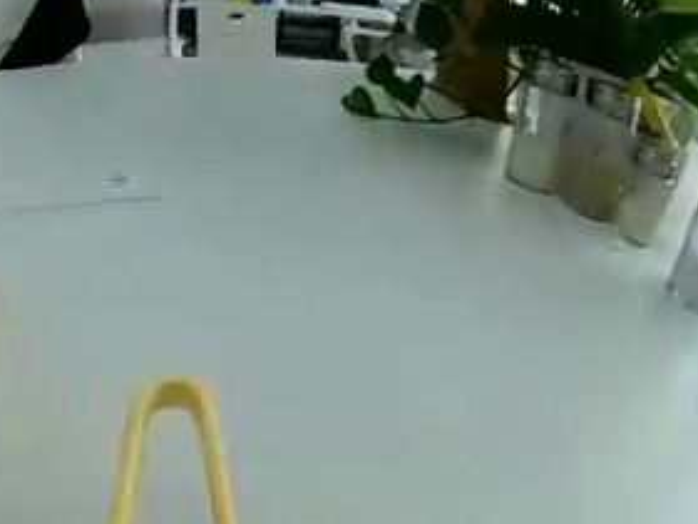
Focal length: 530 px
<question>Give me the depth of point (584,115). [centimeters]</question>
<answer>44.1 centimeters</answer>
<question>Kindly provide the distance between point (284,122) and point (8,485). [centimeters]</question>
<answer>44.8 centimeters</answer>
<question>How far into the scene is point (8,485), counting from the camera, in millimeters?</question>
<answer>136 millimeters</answer>
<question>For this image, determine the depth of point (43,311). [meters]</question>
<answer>0.217 meters</answer>
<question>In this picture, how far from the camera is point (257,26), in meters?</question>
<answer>2.396 meters</answer>
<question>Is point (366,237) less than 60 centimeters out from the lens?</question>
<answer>yes</answer>
